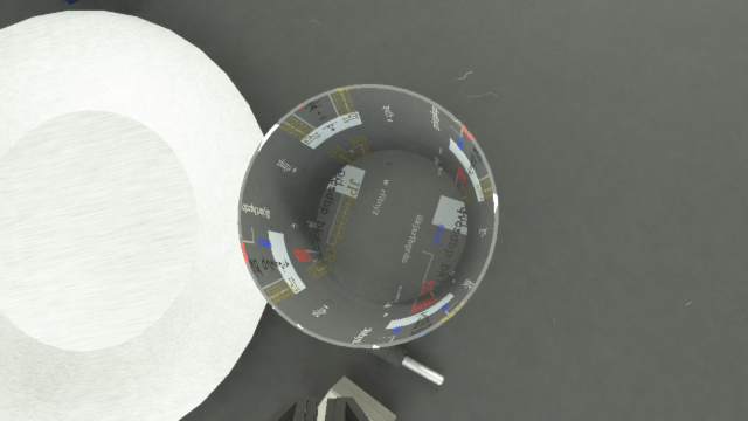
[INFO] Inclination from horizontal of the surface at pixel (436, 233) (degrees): 0
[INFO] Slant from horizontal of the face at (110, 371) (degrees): 23
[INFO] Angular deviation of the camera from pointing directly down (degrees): 10
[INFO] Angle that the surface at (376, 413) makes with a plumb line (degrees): 0
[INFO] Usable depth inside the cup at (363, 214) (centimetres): 6.4
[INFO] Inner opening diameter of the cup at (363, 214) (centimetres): 7.8
